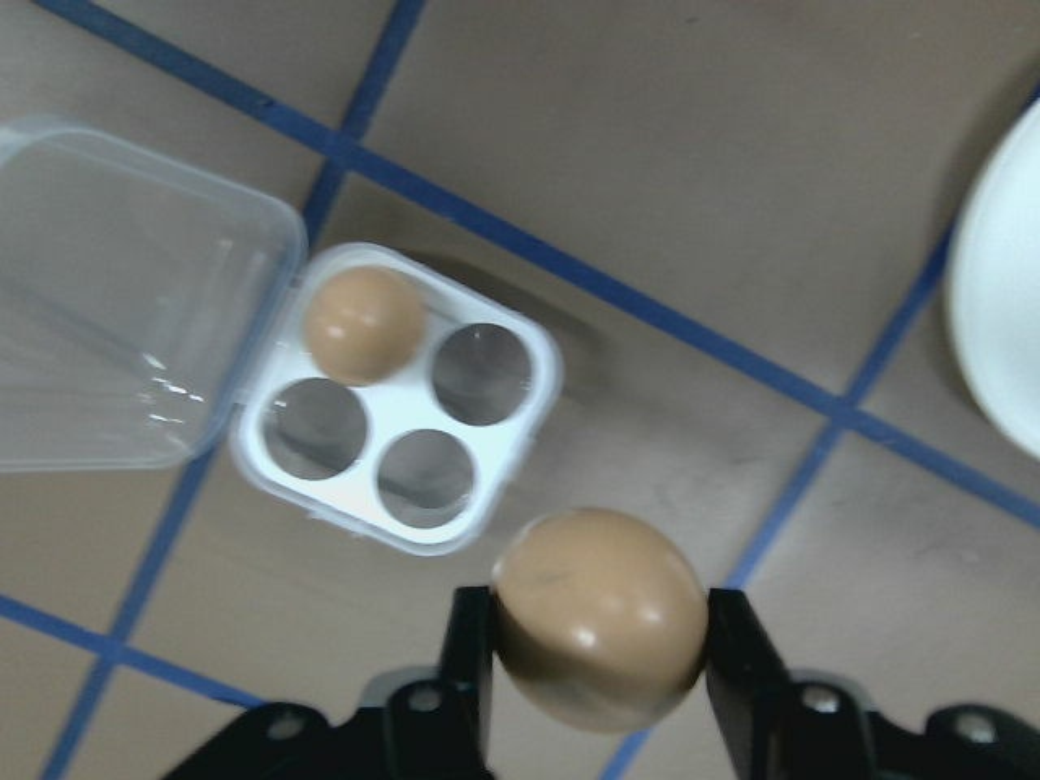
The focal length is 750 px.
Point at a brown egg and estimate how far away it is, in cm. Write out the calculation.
Position in the image: (600, 618)
Opposite edges: (599, 509), (599, 732)
Span in pixels = 732 - 509 = 223 px
Real span ~ 4.1 cm
Depth = focal length * real span / span in pixels = 750 * 4.1 / 223 = 13.8 cm
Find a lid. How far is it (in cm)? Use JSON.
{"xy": [138, 311], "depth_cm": 30.1}
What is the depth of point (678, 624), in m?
0.137
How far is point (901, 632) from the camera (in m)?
0.394
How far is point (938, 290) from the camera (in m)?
0.343
